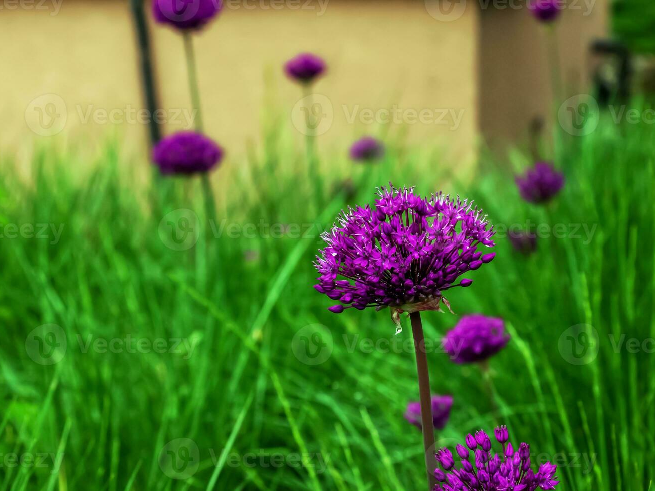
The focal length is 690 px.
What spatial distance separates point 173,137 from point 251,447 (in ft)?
4.84

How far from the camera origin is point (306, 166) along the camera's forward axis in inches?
172

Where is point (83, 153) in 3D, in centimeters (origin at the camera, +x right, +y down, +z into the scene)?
(-183, -69, 522)

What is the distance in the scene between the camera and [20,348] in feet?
8.88

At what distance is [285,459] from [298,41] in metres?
5.48

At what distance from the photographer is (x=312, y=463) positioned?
2.00 metres

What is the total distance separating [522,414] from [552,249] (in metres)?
0.99

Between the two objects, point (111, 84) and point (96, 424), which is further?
point (111, 84)

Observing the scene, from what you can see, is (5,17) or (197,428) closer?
(197,428)

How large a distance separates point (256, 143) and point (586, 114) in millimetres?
3681

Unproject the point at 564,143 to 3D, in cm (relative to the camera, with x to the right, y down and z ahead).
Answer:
(148, -64, 435)

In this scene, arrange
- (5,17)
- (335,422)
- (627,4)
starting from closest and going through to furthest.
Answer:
(335,422)
(5,17)
(627,4)

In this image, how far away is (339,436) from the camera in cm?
188

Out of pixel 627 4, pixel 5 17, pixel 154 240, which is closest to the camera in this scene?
pixel 154 240

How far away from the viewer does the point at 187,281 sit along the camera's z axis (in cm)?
298

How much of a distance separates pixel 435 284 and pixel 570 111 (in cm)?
533

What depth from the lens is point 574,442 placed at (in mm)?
1833

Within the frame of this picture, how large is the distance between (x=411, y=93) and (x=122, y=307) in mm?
5093

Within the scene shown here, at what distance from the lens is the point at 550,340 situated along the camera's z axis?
2.16m

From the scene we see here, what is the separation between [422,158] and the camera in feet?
16.5

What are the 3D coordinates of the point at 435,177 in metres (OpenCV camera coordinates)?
(0.68, -0.43, 4.38)

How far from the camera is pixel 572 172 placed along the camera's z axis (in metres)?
3.83

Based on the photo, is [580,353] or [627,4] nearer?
[580,353]
